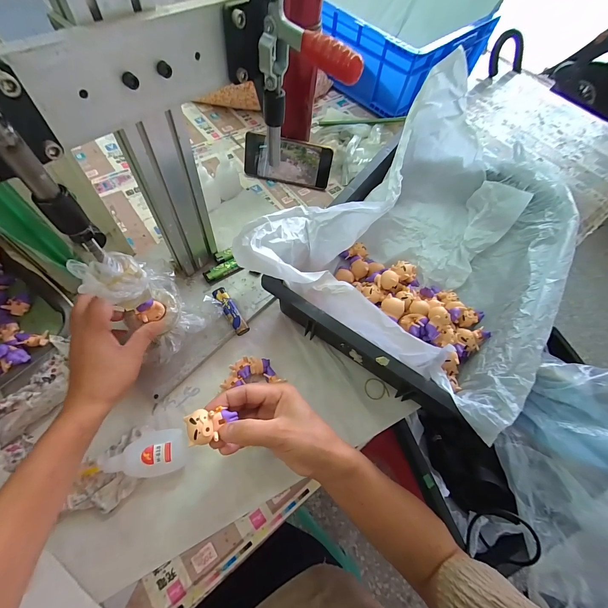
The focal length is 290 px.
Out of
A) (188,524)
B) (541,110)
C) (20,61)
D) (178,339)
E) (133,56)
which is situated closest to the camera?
(20,61)

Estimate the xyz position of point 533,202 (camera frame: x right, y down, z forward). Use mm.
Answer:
(396, -176, 505)

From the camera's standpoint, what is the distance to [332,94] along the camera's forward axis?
2.460 feet

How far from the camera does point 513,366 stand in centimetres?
33.8

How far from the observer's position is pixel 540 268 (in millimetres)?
412

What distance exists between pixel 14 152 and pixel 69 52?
0.079 m

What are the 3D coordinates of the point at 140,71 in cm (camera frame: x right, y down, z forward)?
(-12.4, -17.7, 22.3)

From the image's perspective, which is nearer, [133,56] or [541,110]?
[133,56]

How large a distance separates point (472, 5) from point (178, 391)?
1.058 m

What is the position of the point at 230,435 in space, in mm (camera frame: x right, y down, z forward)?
(-67, 121, 269)

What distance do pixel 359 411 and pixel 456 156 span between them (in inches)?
18.11

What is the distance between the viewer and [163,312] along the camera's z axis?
1.215 feet

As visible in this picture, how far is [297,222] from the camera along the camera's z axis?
38.9cm

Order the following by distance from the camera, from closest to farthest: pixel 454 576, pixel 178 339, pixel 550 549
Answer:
pixel 454 576, pixel 178 339, pixel 550 549

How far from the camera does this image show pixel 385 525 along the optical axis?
1.013 ft

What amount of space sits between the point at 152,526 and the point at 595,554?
64.1 centimetres

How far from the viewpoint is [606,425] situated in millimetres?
496

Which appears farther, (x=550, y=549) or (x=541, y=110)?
(x=541, y=110)

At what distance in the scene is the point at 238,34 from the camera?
26.1 cm

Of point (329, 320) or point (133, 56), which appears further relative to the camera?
point (329, 320)

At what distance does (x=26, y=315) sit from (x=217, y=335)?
25.0cm

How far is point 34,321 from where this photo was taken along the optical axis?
39.0cm

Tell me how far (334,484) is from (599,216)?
30.81 inches
